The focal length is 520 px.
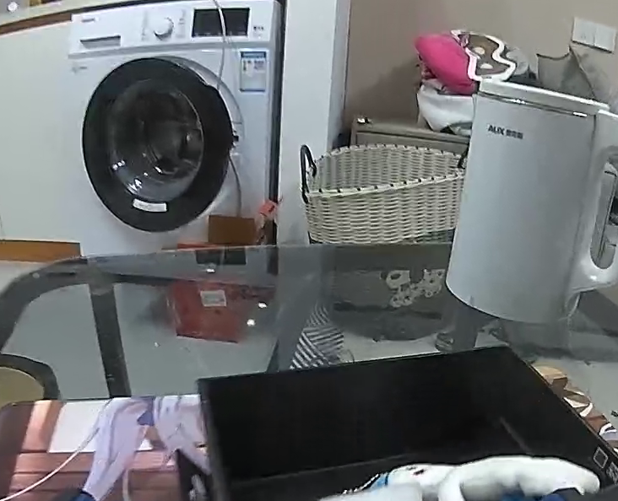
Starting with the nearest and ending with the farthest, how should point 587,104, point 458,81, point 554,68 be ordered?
point 587,104
point 554,68
point 458,81

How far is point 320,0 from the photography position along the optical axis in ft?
4.09

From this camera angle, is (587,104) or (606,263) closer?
(587,104)

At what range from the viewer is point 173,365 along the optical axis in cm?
38.3

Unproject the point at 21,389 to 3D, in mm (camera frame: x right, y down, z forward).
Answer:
(-219, 96, 339)

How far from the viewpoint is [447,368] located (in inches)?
10.69

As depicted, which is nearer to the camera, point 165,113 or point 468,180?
point 468,180

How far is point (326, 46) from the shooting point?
1.28 metres

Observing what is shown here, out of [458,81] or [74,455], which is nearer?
[74,455]

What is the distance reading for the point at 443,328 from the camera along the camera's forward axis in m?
0.46

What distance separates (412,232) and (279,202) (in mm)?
432

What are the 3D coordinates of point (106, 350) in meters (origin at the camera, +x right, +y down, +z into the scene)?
(-0.166, 0.077, 0.397)

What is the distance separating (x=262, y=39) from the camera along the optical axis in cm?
125.6

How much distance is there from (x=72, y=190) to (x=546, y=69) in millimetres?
1511

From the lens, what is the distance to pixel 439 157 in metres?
1.45

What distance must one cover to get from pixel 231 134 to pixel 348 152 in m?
0.32

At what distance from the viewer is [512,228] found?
45.9 cm

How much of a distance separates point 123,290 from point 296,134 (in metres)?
0.95

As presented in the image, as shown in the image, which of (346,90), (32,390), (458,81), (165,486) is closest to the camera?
(165,486)

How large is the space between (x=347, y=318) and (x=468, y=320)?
0.12 m

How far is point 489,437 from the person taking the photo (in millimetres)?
281

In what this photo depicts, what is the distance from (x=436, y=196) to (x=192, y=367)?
2.874 feet

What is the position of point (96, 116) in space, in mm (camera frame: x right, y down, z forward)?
(-588, -393, 1342)
